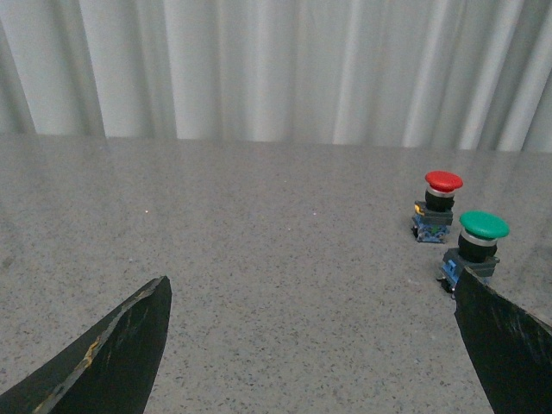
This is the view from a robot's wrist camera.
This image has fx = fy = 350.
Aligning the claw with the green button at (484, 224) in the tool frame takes 16.4 cm to the right and 8.1 cm down.
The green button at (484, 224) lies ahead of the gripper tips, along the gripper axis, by 16.2 cm.
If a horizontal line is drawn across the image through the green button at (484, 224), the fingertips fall below it.
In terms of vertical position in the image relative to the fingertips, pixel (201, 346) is further down.
